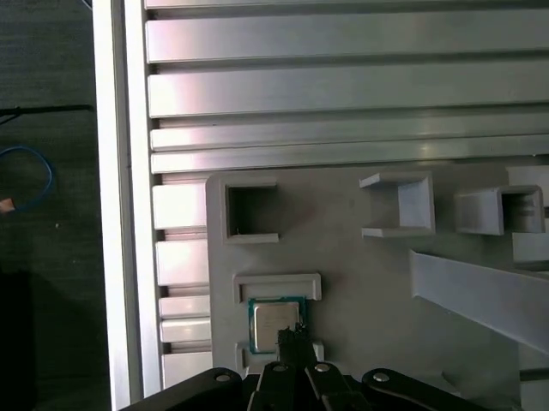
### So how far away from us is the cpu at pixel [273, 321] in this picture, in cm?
22.1 cm

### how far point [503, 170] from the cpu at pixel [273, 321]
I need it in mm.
199 mm

